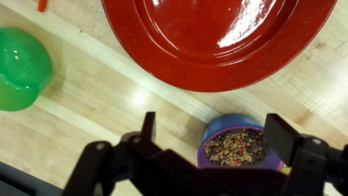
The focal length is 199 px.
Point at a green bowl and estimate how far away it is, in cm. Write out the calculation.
Pixel: (24, 68)
Edge pixels: (26, 32), (26, 108)
Size in the image = 108 - 32 = 76 px
Physical size: about 10.5 cm
Depth = focal length * physical size / size in the image = 199 * 10.5 / 76 = 27.5 cm
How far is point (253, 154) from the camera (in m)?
0.302
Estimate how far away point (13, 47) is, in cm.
28.8
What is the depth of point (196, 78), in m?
0.270
